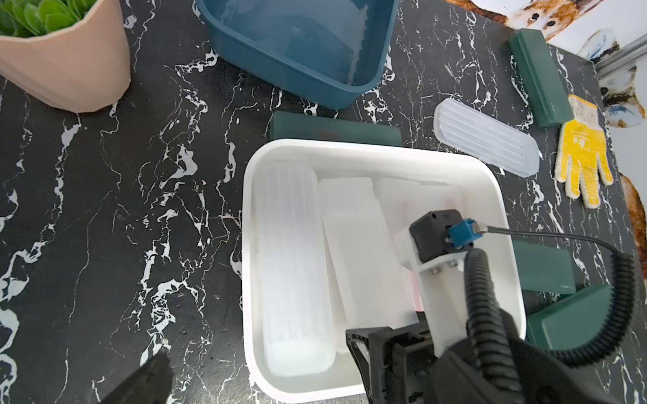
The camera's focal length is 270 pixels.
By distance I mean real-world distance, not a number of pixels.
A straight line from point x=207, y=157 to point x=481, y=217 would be 38.7 centimeters long.
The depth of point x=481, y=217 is 41.0 centimeters.
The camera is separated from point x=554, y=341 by 42.5 centimeters.
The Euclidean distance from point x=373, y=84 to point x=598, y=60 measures 76.6 centimeters.
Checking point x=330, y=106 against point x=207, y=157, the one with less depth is point x=207, y=157.
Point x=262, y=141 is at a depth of 37.1 centimeters.
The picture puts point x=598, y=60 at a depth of 75.5 centimeters.
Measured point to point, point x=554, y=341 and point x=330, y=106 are 46.7 centimeters apart.
